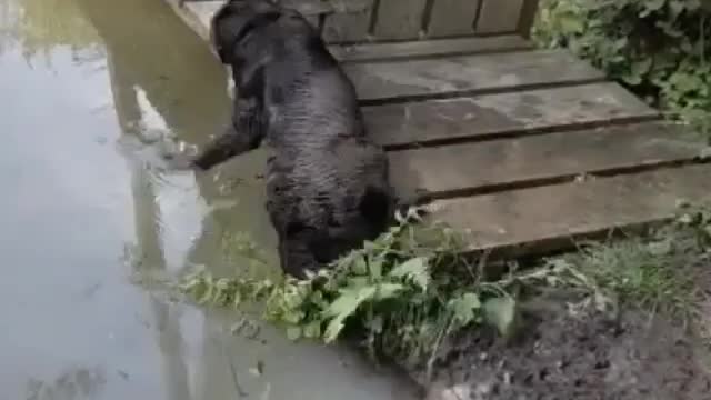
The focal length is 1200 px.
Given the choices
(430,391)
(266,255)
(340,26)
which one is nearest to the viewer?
(430,391)

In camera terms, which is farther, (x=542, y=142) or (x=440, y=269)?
(x=542, y=142)

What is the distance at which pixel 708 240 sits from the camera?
12.5 ft

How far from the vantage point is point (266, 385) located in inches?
138

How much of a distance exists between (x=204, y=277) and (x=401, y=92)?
1171 mm

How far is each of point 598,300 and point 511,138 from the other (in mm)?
974

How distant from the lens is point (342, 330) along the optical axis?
3529mm

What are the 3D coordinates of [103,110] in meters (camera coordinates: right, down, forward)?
(-1.03, -0.37, 4.92)

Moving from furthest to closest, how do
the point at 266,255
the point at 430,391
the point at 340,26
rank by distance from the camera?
1. the point at 340,26
2. the point at 266,255
3. the point at 430,391

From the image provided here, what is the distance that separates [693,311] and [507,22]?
203 cm

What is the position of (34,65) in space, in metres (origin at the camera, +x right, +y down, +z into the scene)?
(-1.41, -0.59, 5.27)

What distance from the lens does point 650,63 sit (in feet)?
15.9

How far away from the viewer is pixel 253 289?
373 centimetres

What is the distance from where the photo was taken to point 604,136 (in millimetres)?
4430

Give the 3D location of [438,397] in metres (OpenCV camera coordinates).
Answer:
(0.23, 0.54, 3.29)

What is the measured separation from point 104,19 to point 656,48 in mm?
2603

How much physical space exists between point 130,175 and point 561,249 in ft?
5.42

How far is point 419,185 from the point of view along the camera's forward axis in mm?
3941

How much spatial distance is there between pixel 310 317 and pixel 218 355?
0.30 metres

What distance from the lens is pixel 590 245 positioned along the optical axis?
12.4ft

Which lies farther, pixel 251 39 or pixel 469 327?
pixel 251 39

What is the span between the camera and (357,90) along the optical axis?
454cm
